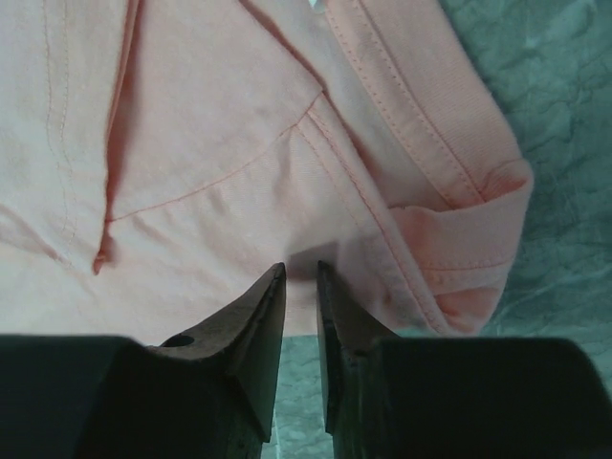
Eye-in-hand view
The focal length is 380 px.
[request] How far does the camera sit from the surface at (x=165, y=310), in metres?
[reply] 0.196m or so.
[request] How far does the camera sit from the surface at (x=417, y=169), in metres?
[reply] 0.123m or so.
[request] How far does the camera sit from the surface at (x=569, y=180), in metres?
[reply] 0.108m or so.
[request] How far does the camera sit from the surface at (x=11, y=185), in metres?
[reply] 0.181m or so.
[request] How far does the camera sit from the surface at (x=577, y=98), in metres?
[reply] 0.100m or so.
